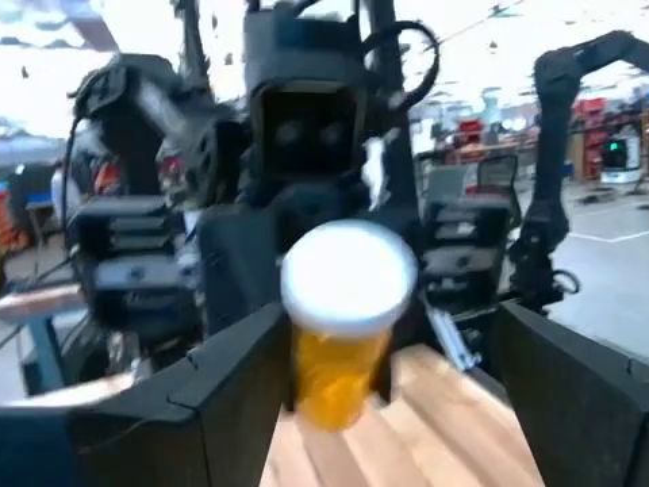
- front-most of the point at 237,227, the point at 34,344: the point at 237,227
- which nearer the point at 411,357 vs the point at 211,378: the point at 211,378
- sensor-to-point at 618,288 distance: 3.01 m
- the point at 92,46 camera range: 4.63 m
- 3D dist the point at 237,227 to the point at 618,288: 3.58 m
- distance from camera to the point at 640,111: 4.93 m
- spatial distance the point at 211,378 to the point at 640,111: 6.38 m
